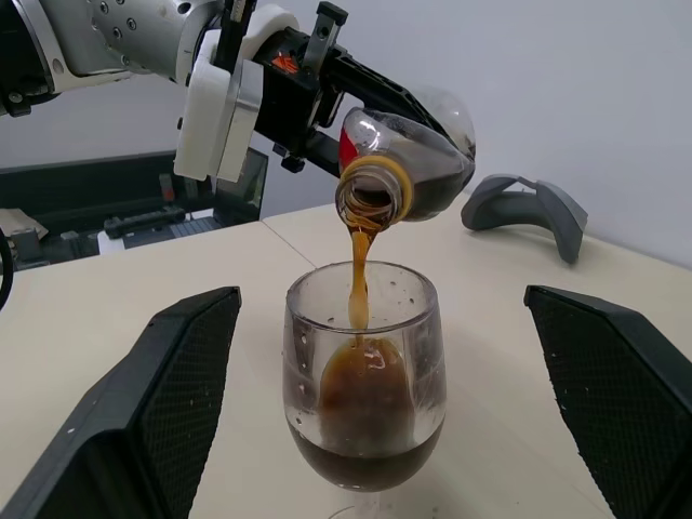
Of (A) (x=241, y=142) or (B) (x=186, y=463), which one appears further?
(A) (x=241, y=142)

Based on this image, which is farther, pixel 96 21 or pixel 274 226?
pixel 274 226

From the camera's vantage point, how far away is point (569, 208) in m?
0.579

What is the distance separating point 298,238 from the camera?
2.172 feet

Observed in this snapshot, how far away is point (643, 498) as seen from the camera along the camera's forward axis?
0.215 ft

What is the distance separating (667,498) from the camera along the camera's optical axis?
0.204 feet

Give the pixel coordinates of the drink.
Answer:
[368, 404]

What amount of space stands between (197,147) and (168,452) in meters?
0.134

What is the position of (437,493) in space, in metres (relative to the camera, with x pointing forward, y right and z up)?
(0.262, 0.062, -0.144)

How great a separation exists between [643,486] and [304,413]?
4.87 inches

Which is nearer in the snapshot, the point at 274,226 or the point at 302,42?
the point at 302,42

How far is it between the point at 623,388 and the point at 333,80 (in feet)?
0.605

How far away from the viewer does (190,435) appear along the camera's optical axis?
0.234 feet

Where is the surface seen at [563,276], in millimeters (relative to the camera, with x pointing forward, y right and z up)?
(539, 288, -22)

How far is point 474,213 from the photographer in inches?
25.43

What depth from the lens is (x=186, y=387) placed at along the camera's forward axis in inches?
2.76

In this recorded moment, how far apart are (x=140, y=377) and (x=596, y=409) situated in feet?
0.251

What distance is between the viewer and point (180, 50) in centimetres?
21.0
